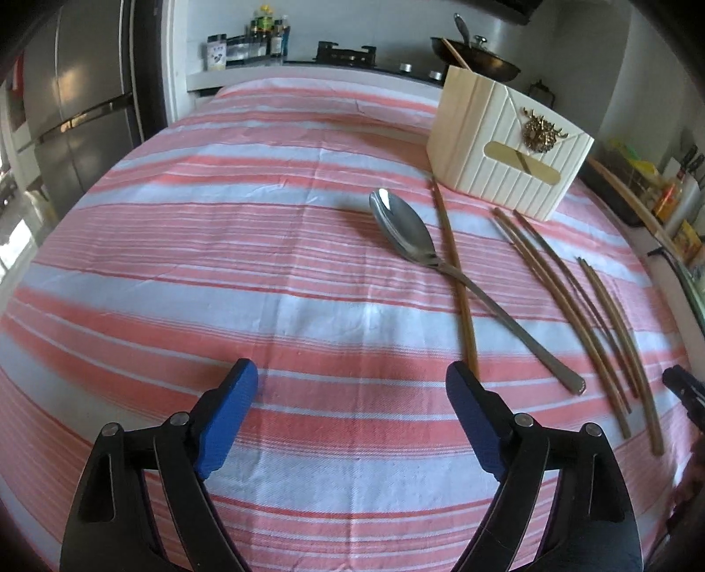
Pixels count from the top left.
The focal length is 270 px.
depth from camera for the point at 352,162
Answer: 0.254 meters.
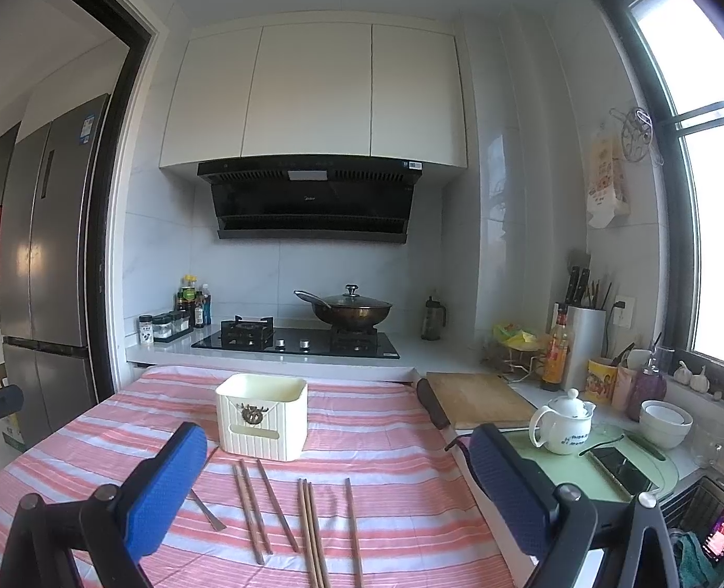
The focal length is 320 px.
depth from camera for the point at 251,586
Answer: 0.231 meters.
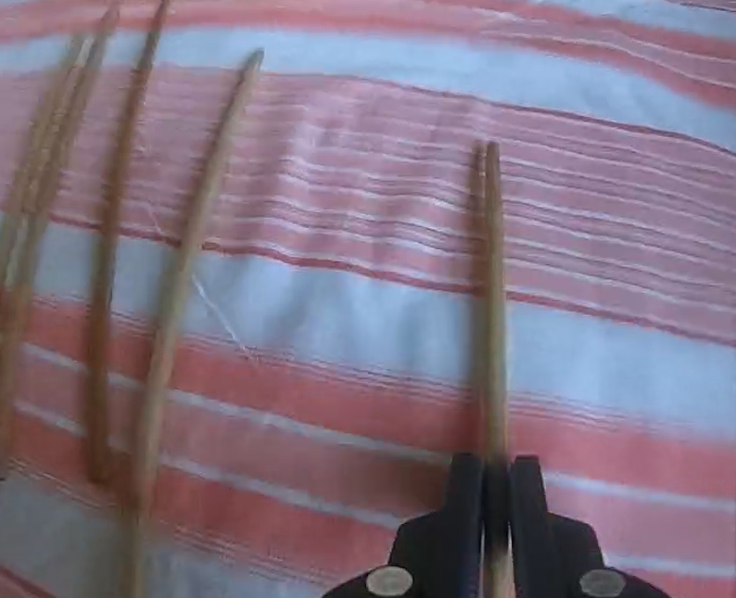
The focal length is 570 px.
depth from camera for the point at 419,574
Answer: 0.074 meters.
